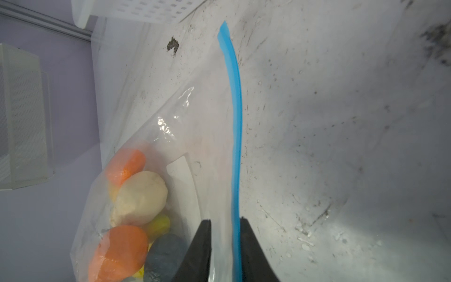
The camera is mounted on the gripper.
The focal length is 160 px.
the food near (x=140, y=203) lateral side: left
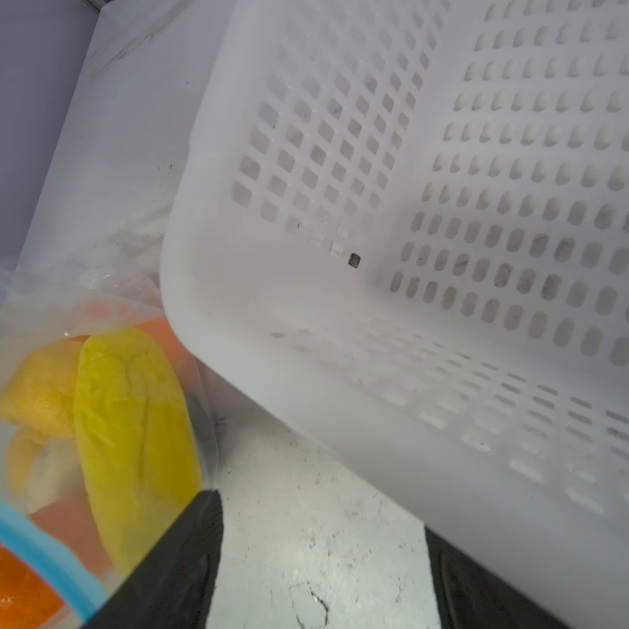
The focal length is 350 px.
the white perforated basket near (x=495, y=260) lateral side: right
